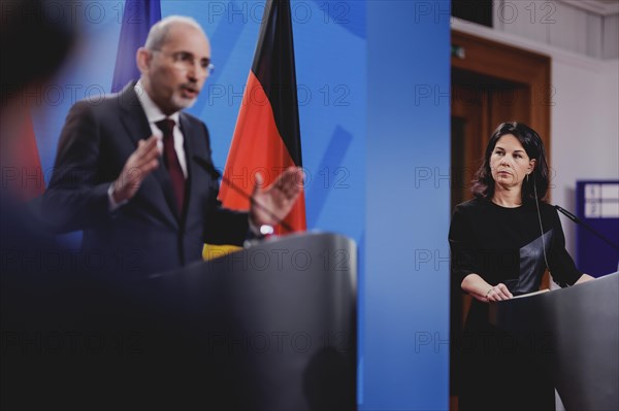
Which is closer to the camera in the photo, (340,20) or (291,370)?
(291,370)

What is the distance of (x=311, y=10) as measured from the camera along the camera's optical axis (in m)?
5.45

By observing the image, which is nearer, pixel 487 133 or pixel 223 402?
pixel 223 402

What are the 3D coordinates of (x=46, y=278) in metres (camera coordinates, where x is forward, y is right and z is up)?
(3.80, -0.62, -0.17)

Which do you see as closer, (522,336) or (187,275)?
(187,275)

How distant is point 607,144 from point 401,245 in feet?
15.2

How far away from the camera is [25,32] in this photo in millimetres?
4035

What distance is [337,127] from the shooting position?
221 inches

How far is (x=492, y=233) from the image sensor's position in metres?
5.25

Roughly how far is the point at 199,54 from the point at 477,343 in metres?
1.47

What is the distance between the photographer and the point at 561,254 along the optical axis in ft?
17.5

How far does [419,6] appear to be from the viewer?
6.27 m

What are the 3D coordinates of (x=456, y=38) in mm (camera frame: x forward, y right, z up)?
(8711, 789, 897)

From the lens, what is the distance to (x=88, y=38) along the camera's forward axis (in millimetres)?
4254

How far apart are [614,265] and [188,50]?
16.9ft

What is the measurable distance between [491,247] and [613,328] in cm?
110

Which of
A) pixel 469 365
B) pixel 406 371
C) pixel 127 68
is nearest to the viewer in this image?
pixel 127 68

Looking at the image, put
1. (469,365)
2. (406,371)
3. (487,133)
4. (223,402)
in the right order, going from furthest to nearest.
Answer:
(487,133), (406,371), (469,365), (223,402)

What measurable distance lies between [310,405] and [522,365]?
1471mm

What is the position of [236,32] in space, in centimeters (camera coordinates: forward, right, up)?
(499, -22, 53)

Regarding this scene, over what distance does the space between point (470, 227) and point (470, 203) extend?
144 mm

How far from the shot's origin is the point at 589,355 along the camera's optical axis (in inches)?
165

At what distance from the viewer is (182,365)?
3443mm
